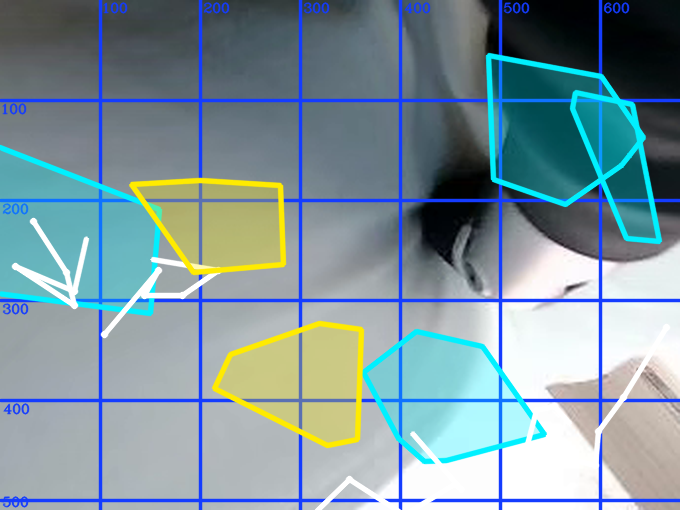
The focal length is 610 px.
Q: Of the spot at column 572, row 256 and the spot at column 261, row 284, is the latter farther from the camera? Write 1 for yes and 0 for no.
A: 1
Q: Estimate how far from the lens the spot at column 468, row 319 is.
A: It's about 158 mm away.
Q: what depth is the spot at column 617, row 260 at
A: About 106 mm from the camera.
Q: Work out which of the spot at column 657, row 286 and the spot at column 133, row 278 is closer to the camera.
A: The spot at column 133, row 278, it seems.
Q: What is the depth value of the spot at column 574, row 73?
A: 76 mm from the camera.
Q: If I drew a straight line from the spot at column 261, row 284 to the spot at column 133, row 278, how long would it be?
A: The distance is about 26 mm.
